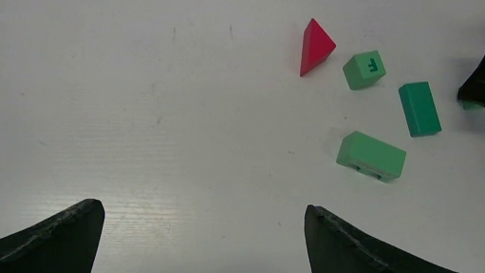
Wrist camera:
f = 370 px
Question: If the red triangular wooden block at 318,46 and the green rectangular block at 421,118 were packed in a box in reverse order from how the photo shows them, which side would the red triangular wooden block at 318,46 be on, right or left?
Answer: right

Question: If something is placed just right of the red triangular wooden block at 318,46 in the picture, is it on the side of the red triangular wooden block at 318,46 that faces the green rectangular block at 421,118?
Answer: yes

